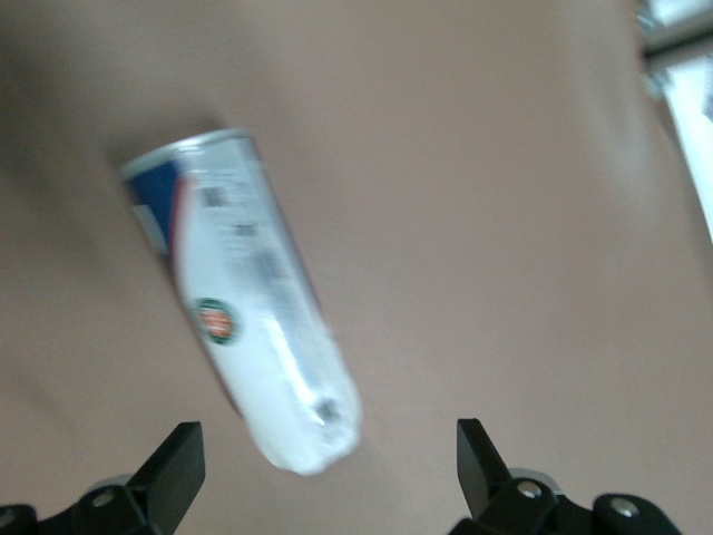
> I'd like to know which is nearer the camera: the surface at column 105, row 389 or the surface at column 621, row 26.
the surface at column 105, row 389
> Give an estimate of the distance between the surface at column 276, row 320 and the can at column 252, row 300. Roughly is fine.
approximately 19 mm
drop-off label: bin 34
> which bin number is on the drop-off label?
The drop-off label says bin 34.
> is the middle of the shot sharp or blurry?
blurry
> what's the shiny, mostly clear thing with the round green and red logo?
a clear cylindrical container
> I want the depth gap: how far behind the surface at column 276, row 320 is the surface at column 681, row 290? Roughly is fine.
approximately 204 mm
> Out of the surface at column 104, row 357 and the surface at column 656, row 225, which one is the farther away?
the surface at column 656, row 225
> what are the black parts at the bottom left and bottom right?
They're the two fingers of the gripper.
